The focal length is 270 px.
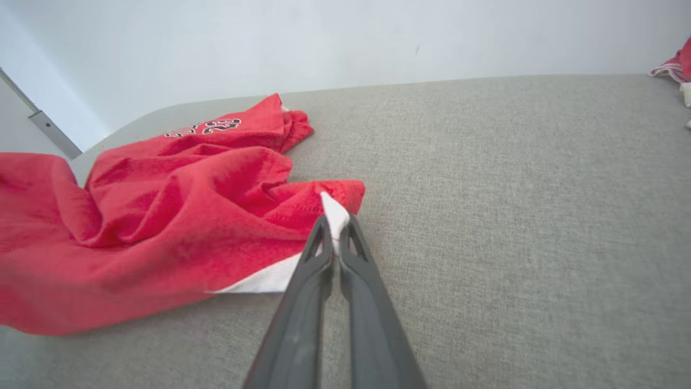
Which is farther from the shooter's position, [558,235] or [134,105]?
[134,105]

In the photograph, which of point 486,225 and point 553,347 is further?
point 486,225

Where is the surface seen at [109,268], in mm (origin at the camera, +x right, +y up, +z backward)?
(-112, -25, -123)

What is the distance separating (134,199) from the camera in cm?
14.6

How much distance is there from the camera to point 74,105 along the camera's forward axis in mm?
863

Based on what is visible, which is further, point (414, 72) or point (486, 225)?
point (414, 72)

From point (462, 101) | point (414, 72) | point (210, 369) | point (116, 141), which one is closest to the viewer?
point (210, 369)

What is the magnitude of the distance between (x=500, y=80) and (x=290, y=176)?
256mm

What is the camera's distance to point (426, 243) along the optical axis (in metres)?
0.153

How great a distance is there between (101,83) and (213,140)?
88.5 centimetres

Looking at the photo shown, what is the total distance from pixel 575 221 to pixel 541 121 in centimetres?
11.1

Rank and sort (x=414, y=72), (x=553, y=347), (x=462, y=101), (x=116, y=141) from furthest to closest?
(x=414, y=72) → (x=116, y=141) → (x=462, y=101) → (x=553, y=347)

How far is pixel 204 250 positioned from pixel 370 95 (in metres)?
0.271

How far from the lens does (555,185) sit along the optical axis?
162 mm

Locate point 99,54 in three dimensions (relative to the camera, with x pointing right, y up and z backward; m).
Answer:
(-0.661, 0.431, -0.683)

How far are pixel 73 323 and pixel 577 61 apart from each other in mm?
643

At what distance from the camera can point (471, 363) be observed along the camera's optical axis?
11.1 centimetres

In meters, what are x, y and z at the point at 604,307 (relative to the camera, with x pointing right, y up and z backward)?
(0.114, -0.041, -0.112)

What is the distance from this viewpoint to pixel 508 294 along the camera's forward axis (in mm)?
125

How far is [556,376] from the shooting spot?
10.1cm

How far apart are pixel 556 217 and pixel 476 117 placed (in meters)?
0.124

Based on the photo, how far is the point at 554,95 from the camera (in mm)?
241

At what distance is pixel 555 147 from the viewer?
0.186 m
